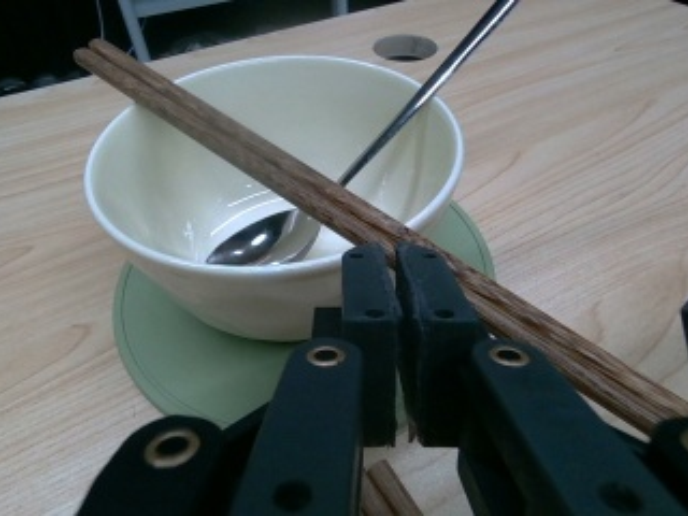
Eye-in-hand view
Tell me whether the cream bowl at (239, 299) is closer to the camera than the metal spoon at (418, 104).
Yes.
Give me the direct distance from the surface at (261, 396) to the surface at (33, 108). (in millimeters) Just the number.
282
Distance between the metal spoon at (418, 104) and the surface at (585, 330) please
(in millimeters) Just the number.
109
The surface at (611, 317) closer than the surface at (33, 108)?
Yes.
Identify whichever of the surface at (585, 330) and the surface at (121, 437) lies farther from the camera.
surface at (585, 330)
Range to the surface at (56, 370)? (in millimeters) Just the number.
176
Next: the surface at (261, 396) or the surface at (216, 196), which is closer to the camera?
surface at (261, 396)
